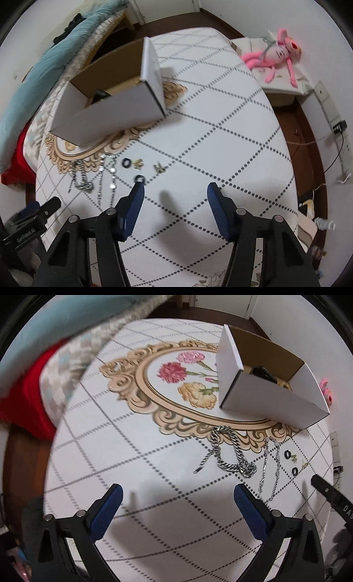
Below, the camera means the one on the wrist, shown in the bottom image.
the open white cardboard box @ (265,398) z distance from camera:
0.127 m.
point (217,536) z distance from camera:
0.123 m.
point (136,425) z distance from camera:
0.157 m.
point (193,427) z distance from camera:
0.158 m.
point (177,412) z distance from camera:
0.163 m.
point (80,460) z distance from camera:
0.142 m.
